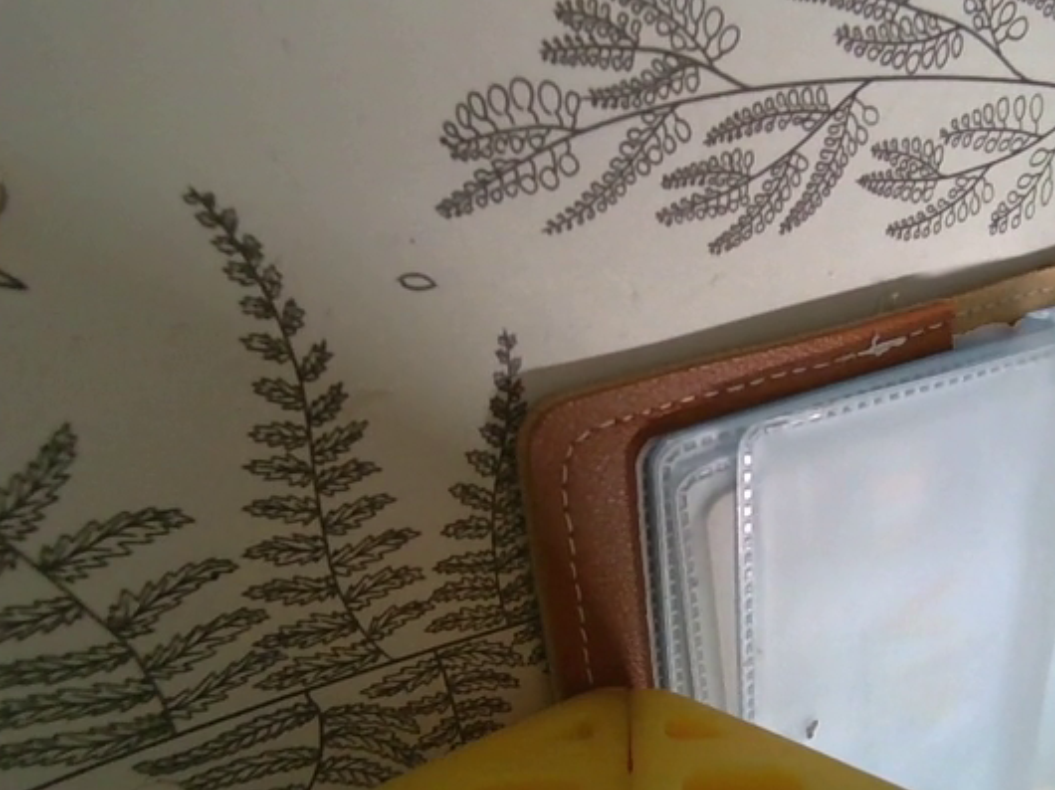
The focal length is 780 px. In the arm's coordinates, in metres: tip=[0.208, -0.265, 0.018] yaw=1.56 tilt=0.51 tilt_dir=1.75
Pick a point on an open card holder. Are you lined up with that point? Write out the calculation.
Open card holder: pixel (592, 500)
Going straight down, the gripper lands at: (607, 699)
Offset right in the picture ≈ -0.003 m
Offset up in the picture ≈ 0.030 m
Picture right, in the arm's axes = (cos(yaw), sin(yaw)) = (cos(1.56), sin(1.56)) = (0.011, 1.000)
Picture up, in the arm's axes = (-sin(yaw), cos(yaw)) = (-1.000, 0.011)
Move = offset right × picture right + offset up × picture up = -0.003 × (0.011, 1.000) + 0.030 × (-1.000, 0.011) = (-0.030, -0.003) m
Target = tip + move = (0.208, -0.265) + (-0.030, -0.003) = (0.178, -0.268) m
Length of the move = √((-0.030)² + (-0.003)²) = 0.030 m
Lined up (within 0.02 m)? 0.030 ≥ 0.02, so no
